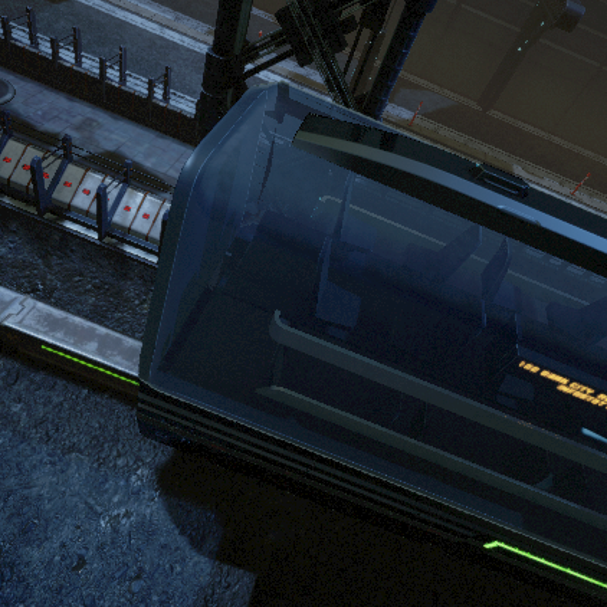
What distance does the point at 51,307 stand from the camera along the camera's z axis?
8.10 metres

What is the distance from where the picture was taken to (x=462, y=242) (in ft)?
17.2

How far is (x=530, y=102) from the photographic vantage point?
1820 cm

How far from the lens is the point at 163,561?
7.10 m

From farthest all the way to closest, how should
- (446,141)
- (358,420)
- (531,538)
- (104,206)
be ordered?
1. (446,141)
2. (104,206)
3. (531,538)
4. (358,420)

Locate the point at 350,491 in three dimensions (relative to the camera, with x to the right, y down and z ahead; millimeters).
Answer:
(590, 2267, 5936)

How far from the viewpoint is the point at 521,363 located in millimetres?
3789

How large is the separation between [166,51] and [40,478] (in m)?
12.4

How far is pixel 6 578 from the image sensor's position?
652 cm

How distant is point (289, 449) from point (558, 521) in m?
3.90

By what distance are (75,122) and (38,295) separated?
176 inches

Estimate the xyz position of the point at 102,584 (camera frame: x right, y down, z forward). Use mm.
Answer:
(-2695, 3740, 6764)

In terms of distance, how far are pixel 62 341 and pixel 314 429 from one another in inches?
177

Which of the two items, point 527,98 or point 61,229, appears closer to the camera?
point 61,229

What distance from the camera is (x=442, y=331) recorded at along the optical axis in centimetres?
466

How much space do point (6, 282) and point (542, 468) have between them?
9264 millimetres

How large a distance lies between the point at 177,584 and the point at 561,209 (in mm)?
6937

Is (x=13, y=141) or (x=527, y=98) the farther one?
(x=527, y=98)

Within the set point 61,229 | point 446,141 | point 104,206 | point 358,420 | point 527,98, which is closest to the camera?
point 358,420

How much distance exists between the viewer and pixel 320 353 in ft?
14.7

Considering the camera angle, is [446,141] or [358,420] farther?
[446,141]

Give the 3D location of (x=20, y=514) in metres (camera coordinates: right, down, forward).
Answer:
(-3.95, 2.90, 6.96)

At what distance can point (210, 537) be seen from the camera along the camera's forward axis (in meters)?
7.45
